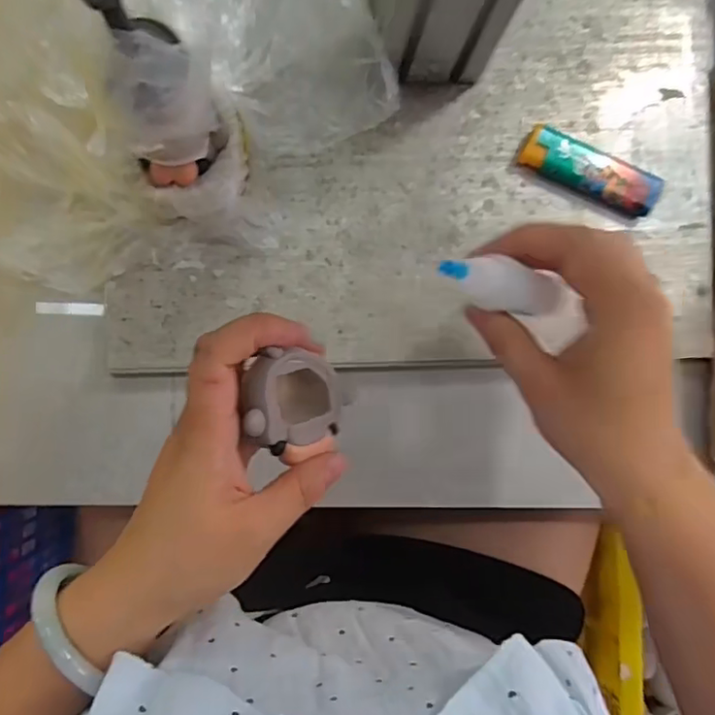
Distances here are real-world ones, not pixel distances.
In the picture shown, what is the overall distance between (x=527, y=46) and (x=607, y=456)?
0.244m

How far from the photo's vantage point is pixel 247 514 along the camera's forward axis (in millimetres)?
222

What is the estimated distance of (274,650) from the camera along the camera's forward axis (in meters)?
0.259

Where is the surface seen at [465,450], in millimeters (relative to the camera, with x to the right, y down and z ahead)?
(62, 57, 363)

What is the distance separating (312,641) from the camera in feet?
0.988

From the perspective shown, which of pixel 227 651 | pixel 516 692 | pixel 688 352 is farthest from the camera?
pixel 688 352

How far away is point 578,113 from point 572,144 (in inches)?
1.03

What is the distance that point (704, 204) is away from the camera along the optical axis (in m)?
0.375

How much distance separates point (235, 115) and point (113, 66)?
3.61 inches

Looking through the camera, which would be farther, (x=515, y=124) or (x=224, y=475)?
(x=515, y=124)

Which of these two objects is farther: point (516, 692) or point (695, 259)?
point (695, 259)

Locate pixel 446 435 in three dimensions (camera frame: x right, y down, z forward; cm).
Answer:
(5.1, 4.7, 36.3)

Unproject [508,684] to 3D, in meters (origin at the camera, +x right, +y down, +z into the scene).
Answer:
(0.055, 0.122, 0.221)

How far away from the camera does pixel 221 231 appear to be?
32.4cm

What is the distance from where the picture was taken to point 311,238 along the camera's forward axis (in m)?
0.349

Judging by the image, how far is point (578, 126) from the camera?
1.216 feet

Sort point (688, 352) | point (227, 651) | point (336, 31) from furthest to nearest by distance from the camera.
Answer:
1. point (688, 352)
2. point (336, 31)
3. point (227, 651)

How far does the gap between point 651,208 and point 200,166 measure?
248 mm

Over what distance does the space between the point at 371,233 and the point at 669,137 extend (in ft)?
0.590

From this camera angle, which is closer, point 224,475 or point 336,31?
point 224,475

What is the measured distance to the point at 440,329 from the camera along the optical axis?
1.146 feet

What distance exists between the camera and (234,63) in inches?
13.36

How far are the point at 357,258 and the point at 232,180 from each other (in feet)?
0.274
